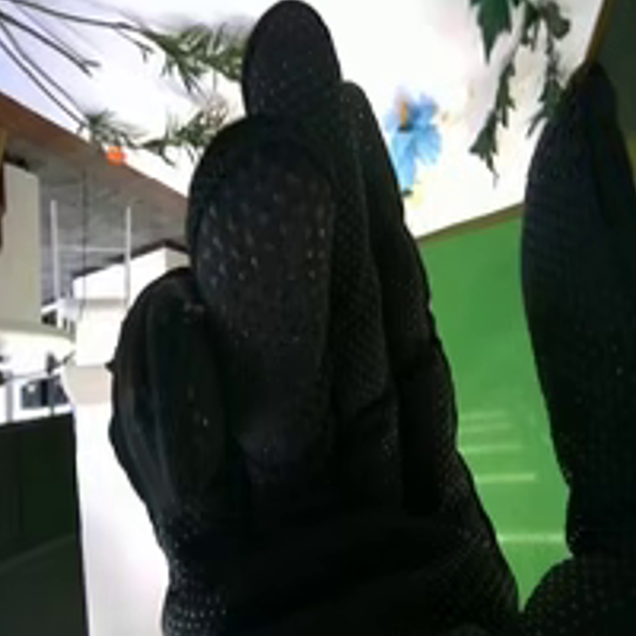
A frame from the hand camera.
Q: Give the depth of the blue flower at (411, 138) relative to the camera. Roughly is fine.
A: 0.24 m.
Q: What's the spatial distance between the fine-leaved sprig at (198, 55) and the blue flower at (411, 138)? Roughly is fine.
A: 0.13 m.
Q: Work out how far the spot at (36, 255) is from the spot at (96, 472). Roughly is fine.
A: 1.57 m.
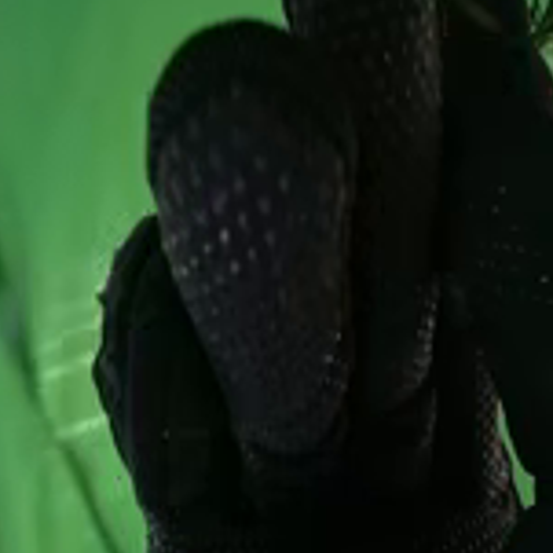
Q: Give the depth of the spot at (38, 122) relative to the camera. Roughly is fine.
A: 1.19 m.
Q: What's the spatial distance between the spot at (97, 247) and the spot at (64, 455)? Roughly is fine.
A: 0.36 m.
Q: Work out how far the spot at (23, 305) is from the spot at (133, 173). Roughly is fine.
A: 0.36 m.
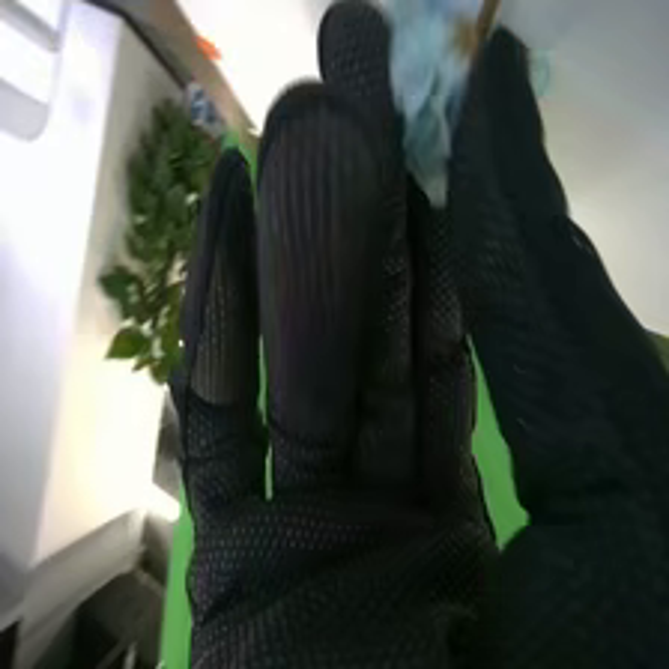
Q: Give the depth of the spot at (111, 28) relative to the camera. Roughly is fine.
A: 2.41 m.
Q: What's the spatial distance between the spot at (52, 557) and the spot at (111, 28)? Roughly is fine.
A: 2.27 m.
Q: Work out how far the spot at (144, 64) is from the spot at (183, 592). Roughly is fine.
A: 2.38 m.
